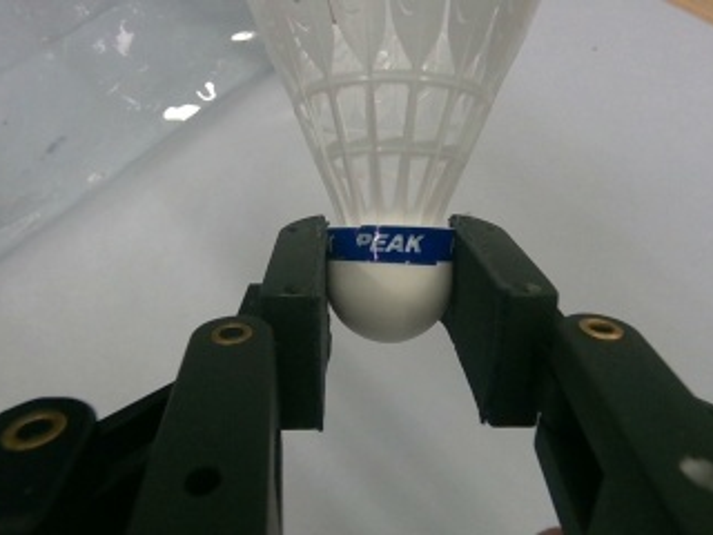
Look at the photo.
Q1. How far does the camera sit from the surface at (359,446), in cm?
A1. 17.9 centimeters

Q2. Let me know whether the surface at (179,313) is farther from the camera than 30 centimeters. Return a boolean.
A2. False

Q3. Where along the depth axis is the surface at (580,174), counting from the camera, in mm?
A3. 219 millimeters

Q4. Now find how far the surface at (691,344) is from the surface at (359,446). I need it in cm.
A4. 13.5 centimeters

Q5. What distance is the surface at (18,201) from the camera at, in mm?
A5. 227 millimeters

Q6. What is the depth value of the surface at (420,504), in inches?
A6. 6.7 inches

